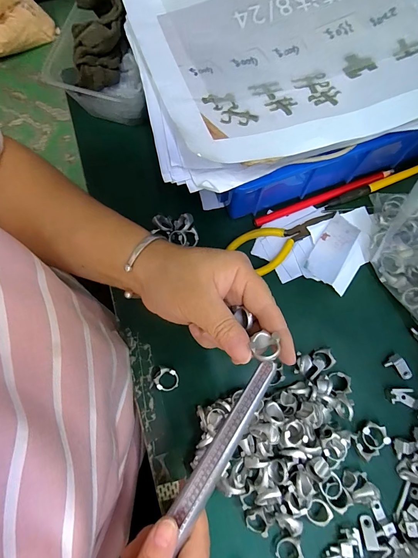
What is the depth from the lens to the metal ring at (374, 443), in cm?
27.2
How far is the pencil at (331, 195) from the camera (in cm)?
32.9
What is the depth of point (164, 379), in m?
0.284
